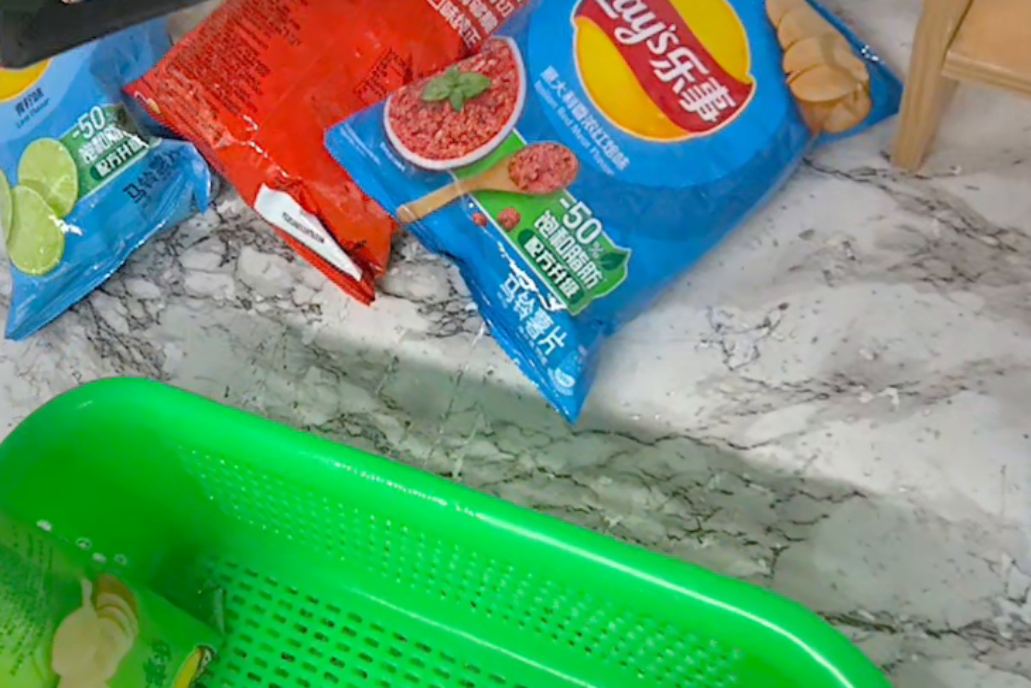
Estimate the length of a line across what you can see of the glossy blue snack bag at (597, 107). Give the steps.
Real size ≈ 12.8 cm
Edges: (511, 18), (723, 238)
Size in pixels = √((723 − 511)² + (238 − 18)²) = 306 px
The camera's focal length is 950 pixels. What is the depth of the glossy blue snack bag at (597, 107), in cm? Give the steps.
Depth = focal length × real size ÷ size in pixels = 950 × 12.8 ÷ 306 = 39.7 cm
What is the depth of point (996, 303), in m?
0.405
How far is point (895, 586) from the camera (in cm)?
37.6
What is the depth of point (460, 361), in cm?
46.9
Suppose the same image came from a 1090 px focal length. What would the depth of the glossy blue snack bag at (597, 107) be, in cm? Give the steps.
Depth = focal length × real size ÷ size in pixels = 1090 × 12.8 ÷ 306 = 45.6 cm
